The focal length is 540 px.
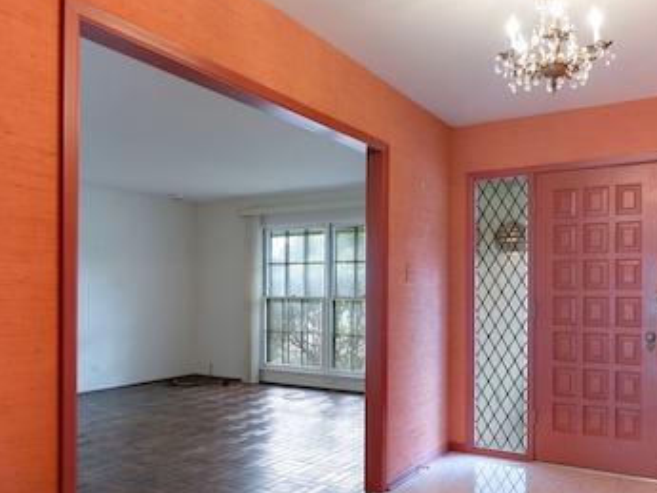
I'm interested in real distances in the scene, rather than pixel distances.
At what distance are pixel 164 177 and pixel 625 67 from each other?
5251 millimetres

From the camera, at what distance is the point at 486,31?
2.82 metres

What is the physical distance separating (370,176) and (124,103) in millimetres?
1949

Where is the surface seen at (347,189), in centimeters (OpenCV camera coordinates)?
(29, -72, 712)

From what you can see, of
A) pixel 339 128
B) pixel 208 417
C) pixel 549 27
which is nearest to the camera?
pixel 549 27

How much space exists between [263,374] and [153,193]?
2.93 m

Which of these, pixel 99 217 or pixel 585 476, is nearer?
pixel 585 476

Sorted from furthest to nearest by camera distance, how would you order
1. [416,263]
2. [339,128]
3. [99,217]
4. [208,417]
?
1. [99,217]
2. [208,417]
3. [416,263]
4. [339,128]

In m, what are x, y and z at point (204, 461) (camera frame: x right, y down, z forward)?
(-0.93, 1.66, 4.15)

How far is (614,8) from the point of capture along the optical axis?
8.30 ft

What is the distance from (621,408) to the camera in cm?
349

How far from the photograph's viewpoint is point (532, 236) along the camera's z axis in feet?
12.9

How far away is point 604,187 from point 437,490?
7.88 ft

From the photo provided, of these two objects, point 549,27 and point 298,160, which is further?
point 298,160

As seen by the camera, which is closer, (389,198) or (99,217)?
(389,198)

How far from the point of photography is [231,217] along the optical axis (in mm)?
8259

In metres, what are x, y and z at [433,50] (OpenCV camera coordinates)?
(0.60, -1.09, 3.09)

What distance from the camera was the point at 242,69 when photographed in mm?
2560

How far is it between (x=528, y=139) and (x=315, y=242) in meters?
4.10

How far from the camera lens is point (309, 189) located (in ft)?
24.2

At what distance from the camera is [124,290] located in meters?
7.69

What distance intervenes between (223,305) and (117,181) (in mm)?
2274

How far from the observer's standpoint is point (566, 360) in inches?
147
